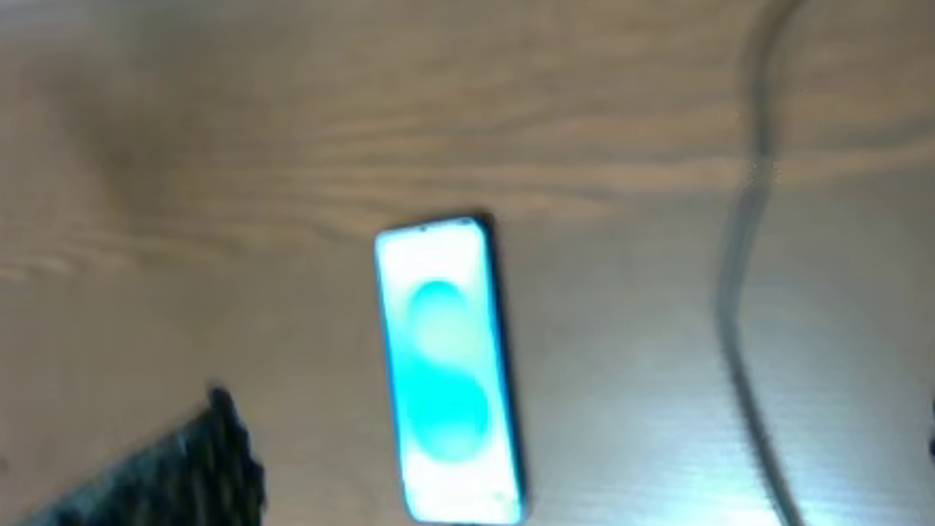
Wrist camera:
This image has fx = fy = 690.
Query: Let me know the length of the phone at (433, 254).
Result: 165 mm, roughly.
